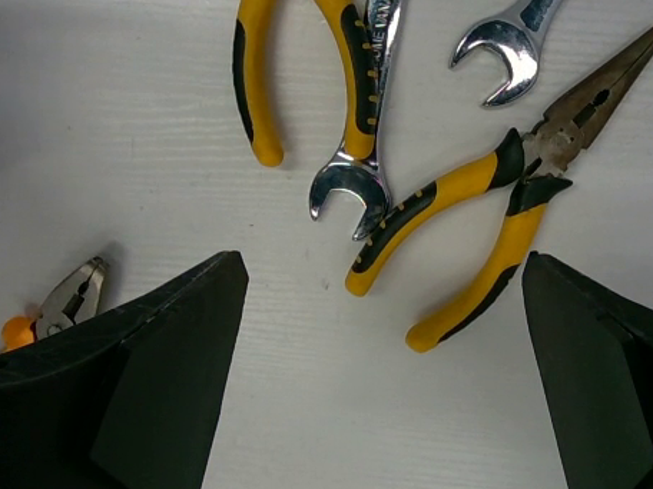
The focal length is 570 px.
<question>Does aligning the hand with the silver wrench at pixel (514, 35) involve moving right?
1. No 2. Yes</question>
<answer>2</answer>
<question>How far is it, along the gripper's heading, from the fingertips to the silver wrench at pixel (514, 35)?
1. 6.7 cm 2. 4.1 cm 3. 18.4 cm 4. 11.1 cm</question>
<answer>4</answer>
